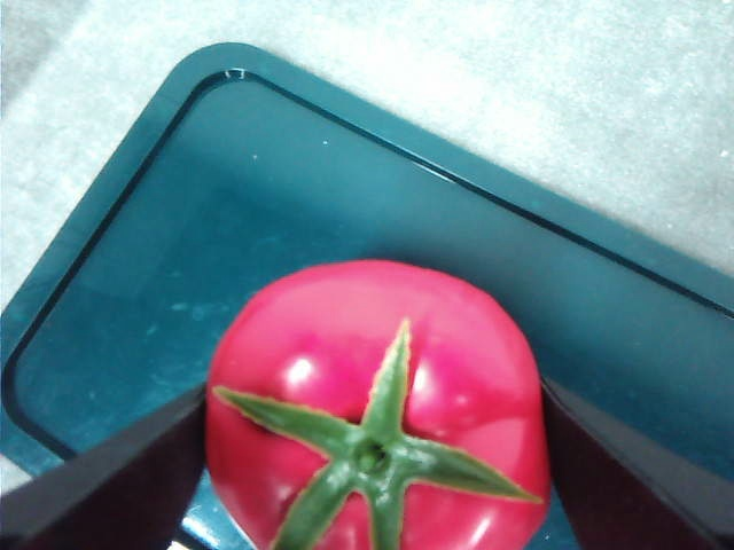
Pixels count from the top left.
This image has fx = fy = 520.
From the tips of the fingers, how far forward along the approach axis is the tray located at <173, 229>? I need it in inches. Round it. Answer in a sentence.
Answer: Ignoring sideways offset, the tray located at <173, 229> is ahead of the fingertips along the tool axis by 3 inches.
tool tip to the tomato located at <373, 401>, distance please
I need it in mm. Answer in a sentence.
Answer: From the fingertips, the distance to the tomato located at <373, 401> comes to 33 millimeters.
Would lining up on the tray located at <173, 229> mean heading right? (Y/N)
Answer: N.
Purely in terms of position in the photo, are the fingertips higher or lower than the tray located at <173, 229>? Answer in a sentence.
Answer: The fingertips are lower in the photo.
